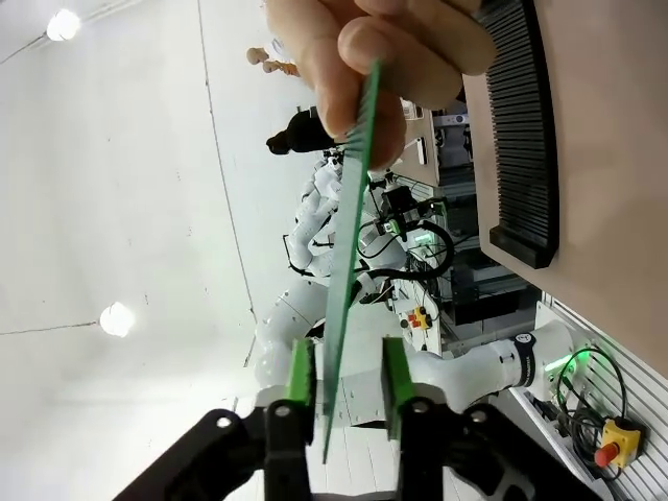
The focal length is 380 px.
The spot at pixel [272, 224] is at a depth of 4.9 m.
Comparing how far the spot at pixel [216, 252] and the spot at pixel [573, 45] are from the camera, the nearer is the spot at pixel [573, 45].
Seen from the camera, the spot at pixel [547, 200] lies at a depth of 0.5 m.
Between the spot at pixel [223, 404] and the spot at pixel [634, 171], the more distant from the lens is the spot at pixel [223, 404].
